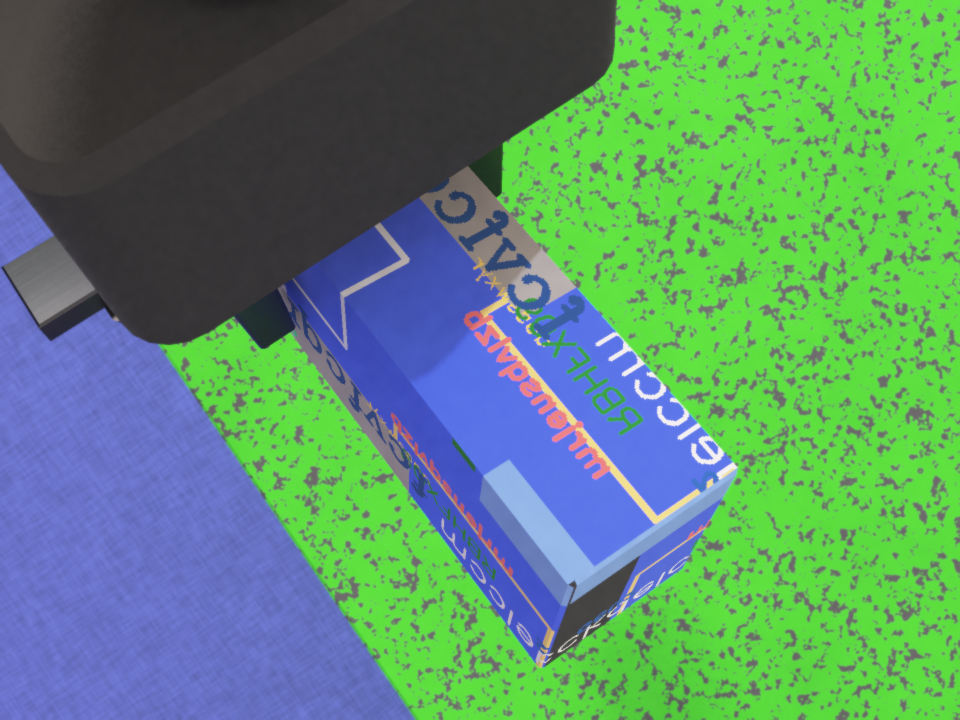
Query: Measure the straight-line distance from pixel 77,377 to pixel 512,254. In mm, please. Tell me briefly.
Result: Straight-line distance, pixel 77,377 to pixel 512,254: 1155 millimetres.
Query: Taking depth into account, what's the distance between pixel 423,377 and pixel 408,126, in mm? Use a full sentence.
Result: The real-world distance between pixel 423,377 and pixel 408,126 is approximately 51 millimetres.
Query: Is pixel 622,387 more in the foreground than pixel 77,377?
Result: Yep
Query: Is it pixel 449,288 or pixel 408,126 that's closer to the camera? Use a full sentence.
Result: Of pixel 449,288 and pixel 408,126, the lower depth value goes to pixel 408,126.
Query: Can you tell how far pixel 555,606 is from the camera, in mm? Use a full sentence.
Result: Measured from the camera, pixel 555,606 is 212 millimetres away.
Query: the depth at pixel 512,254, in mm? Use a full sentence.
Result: The range from the camera to pixel 512,254 is 236 millimetres.
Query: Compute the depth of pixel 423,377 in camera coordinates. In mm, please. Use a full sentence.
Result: The distance between the camera and pixel 423,377 comes out to 220 millimetres.
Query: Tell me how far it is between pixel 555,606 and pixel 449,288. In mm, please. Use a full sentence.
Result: A straight line from pixel 555,606 to pixel 449,288 would be 65 millimetres long.
